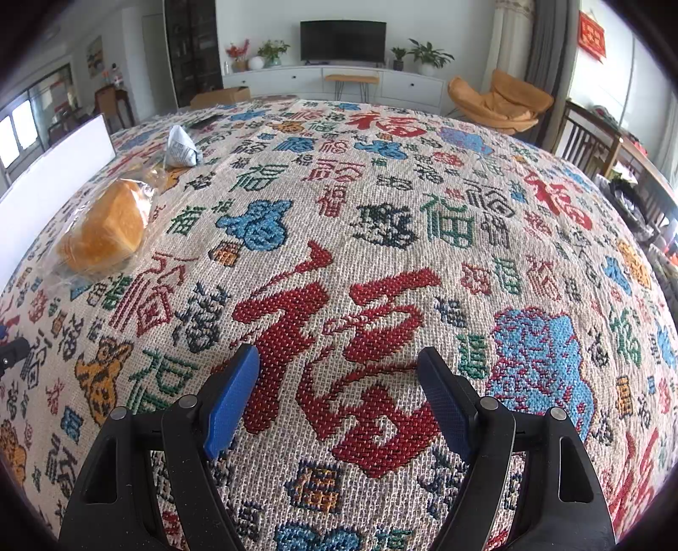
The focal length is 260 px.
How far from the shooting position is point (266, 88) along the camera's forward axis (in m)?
2.193

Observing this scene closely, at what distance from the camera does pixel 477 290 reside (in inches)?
5.80

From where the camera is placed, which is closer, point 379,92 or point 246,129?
point 246,129

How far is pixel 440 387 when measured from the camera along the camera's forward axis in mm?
83

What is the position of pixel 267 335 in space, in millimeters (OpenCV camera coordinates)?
(-35, 28, 128)

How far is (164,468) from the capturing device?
0.258 ft

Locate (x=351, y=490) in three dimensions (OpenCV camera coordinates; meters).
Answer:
(0.007, 0.086, 0.082)

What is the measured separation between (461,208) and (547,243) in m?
0.093

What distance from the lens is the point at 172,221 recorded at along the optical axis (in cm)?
18.6

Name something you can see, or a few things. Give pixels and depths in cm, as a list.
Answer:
- silver triangular pack (180,148): 23.2 cm
- TV cabinet (296,82): 211.3 cm
- orange chair (496,102): 137.8 cm

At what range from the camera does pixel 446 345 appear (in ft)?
0.406

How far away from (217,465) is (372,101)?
109.95 inches

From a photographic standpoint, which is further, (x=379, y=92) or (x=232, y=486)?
(x=379, y=92)

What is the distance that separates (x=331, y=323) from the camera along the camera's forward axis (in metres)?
0.133

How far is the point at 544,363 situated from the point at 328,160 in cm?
25.1

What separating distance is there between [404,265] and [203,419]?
0.451 ft

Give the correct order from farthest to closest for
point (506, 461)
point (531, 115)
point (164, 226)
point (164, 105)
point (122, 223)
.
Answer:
point (164, 105) → point (531, 115) → point (164, 226) → point (122, 223) → point (506, 461)

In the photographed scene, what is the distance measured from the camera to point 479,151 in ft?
0.963
